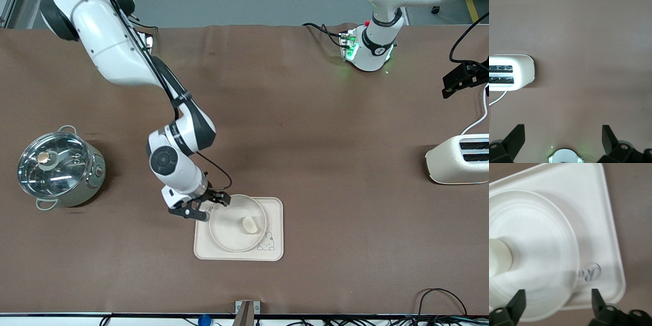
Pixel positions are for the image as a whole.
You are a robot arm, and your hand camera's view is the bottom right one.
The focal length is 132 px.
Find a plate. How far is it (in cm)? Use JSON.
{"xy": [542, 247], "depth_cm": 21.2}
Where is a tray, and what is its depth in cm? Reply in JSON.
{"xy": [607, 247], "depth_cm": 19.0}
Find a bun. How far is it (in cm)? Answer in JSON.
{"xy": [491, 256], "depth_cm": 20.1}
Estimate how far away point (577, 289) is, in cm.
20.5
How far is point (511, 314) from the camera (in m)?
0.115
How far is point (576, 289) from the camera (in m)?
0.206
